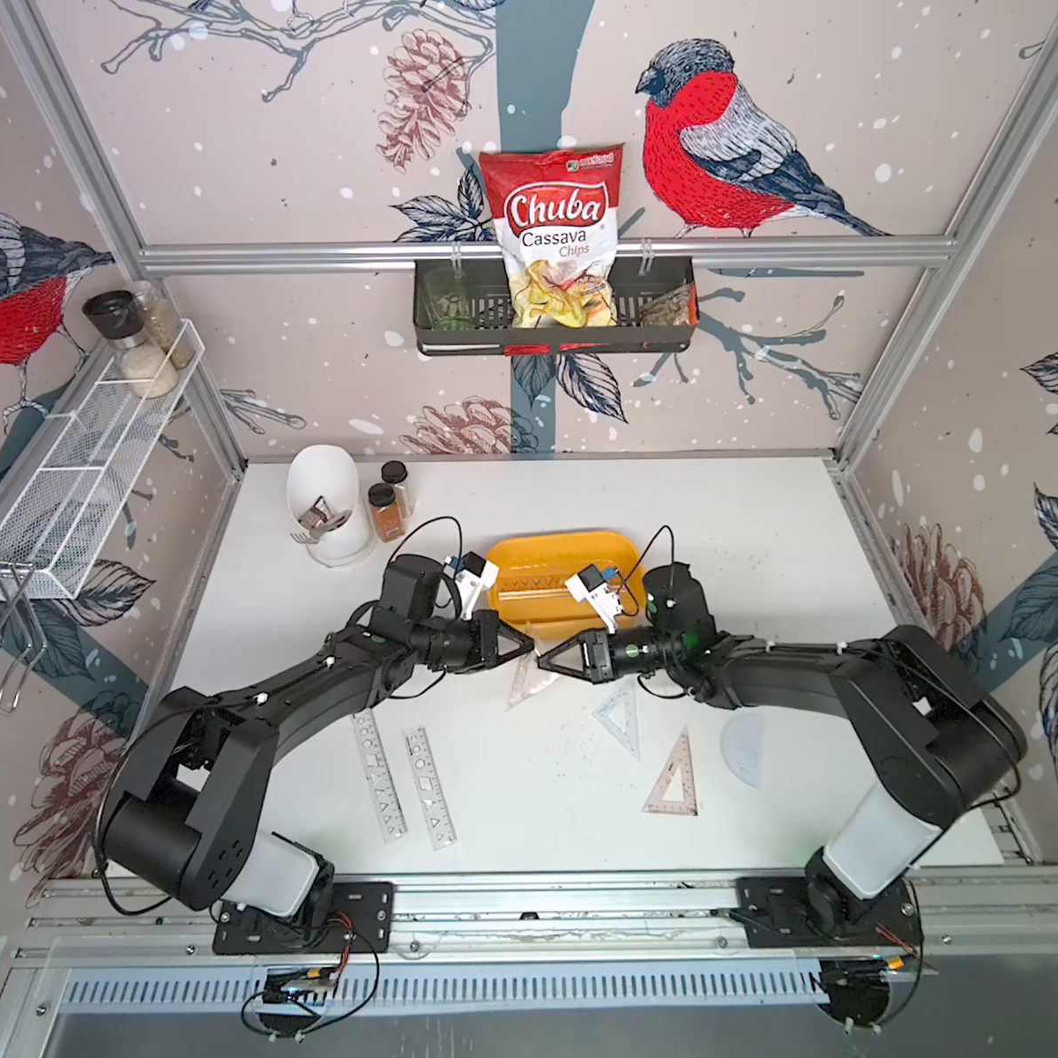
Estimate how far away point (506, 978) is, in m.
0.711
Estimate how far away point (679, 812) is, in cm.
82.4
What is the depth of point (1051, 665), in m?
0.815
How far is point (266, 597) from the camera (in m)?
1.041
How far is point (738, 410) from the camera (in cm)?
122.2
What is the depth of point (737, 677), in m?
0.660
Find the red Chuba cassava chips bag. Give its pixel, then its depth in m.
(555, 212), 0.820 m
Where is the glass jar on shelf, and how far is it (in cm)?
(163, 324), 86.2 cm
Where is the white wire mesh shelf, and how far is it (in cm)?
(41, 543), 71.6 cm
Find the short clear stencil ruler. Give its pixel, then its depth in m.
(435, 812), 0.824 m
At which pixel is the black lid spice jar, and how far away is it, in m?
(118, 314), 0.785 m
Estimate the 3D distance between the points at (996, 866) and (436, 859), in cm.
69.7
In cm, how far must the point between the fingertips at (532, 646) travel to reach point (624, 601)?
13.4
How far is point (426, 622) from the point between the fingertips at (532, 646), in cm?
15.9
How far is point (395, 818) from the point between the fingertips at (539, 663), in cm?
26.9
